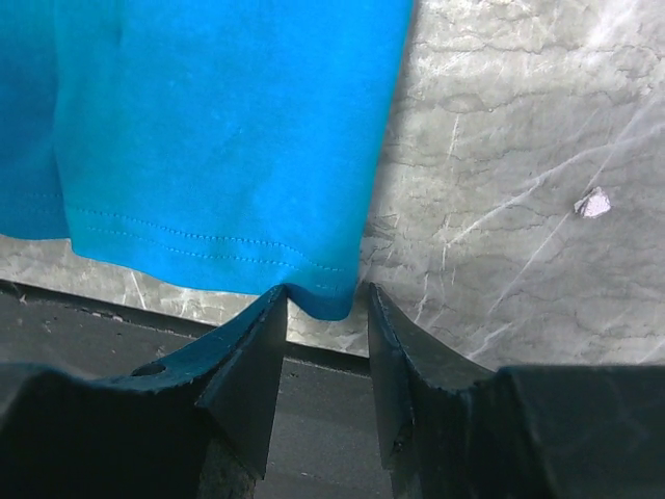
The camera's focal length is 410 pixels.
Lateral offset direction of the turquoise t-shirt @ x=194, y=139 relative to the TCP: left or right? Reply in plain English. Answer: Hmm, left.
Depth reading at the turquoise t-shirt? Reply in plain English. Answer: Its depth is about 0.136 metres.
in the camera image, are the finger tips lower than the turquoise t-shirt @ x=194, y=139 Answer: Yes.
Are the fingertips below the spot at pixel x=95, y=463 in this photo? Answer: No.
